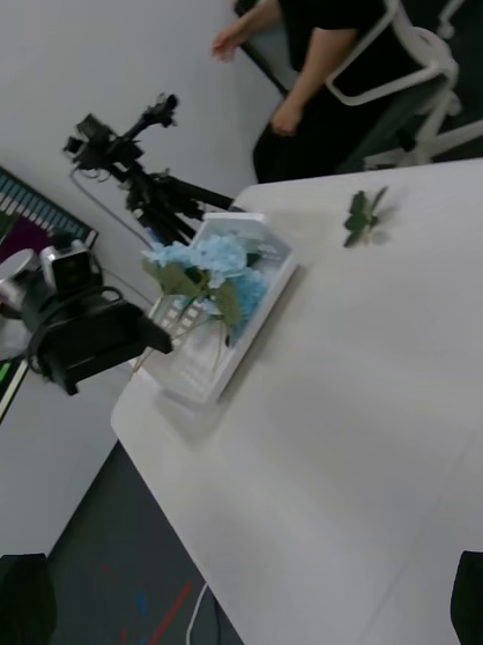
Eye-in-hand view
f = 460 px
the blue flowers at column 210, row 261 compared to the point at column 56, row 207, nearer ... the blue flowers at column 210, row 261
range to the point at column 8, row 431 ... 7.8 ft
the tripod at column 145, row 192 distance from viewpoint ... 3.9 ft
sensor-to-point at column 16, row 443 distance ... 7.9 ft
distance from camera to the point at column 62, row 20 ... 7.2 ft
